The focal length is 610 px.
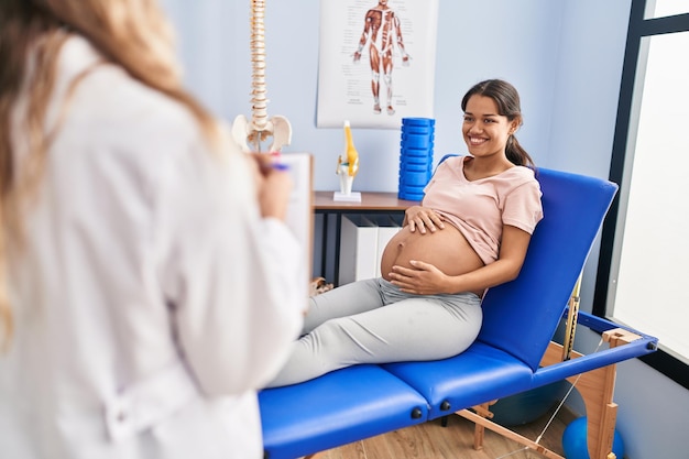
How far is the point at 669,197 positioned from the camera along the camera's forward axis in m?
2.17

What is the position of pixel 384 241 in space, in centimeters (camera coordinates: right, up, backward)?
(16, -5, -249)

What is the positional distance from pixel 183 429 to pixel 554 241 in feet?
3.95

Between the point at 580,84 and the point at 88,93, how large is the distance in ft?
8.03

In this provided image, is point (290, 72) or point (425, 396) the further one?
point (290, 72)

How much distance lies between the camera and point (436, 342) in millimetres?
1595

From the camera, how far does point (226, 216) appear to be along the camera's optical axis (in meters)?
0.65

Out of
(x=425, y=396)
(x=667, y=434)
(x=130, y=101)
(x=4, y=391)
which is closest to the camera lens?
(x=130, y=101)

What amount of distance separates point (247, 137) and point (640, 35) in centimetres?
152

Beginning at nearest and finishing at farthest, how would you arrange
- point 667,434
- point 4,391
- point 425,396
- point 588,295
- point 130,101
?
point 130,101 < point 4,391 < point 425,396 < point 667,434 < point 588,295

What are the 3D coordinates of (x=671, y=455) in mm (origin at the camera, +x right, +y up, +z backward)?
(1075, -741, -1997)

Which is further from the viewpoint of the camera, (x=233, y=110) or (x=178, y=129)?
(x=233, y=110)

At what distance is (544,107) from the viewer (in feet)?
9.52

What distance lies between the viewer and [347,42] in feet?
8.65

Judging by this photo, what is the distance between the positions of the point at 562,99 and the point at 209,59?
1592 millimetres

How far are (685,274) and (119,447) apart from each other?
6.51ft

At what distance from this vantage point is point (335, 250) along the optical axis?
8.99ft

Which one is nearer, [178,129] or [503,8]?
[178,129]

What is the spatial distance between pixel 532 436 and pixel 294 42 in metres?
1.86

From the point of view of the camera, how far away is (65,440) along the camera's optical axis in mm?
732

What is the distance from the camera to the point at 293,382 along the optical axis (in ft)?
4.66

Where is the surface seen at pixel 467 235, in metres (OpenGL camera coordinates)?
(0.35, -0.02, -1.75)

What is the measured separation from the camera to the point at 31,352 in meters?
0.71
